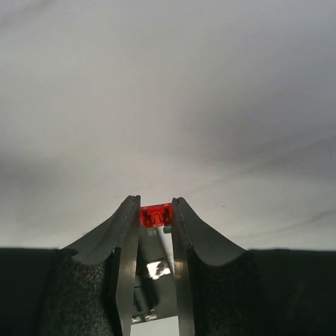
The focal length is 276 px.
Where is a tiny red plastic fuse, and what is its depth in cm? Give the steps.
Position in the image: (156, 216)
Edge pixels: (154, 205), (158, 227)
Apparent size = √((158 - 154)² + (227 - 205)²) = 22 px
Real size ≈ 1.2 cm
Distance = focal length · real size / apparent size = 276 · 1.2 / 22 = 15.1 cm
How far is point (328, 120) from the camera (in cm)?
19.3
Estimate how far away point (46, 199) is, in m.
0.254
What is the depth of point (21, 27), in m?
0.243
